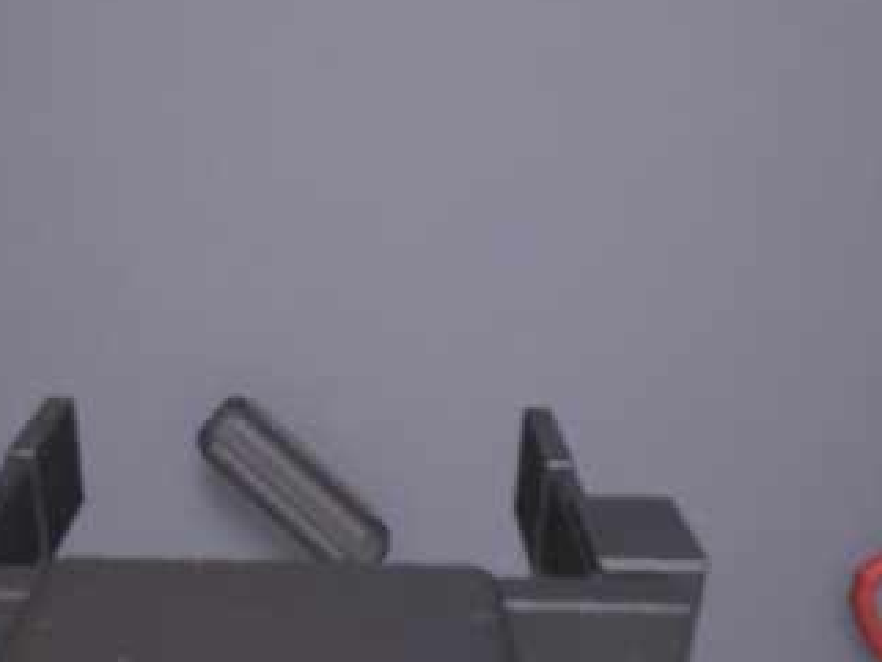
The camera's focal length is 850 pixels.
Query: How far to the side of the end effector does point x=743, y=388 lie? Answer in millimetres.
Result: 121 millimetres right, roughly.
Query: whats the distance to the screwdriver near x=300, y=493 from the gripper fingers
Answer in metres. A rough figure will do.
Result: 0.08 metres, roughly.
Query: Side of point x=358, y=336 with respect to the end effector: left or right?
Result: Pretty sure it's right.
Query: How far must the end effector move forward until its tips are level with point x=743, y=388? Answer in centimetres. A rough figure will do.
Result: Approx. 8 centimetres.
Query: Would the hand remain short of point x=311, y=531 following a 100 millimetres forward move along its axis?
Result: no
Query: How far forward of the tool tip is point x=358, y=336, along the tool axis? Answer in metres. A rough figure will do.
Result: 0.09 metres in the pointing direction.
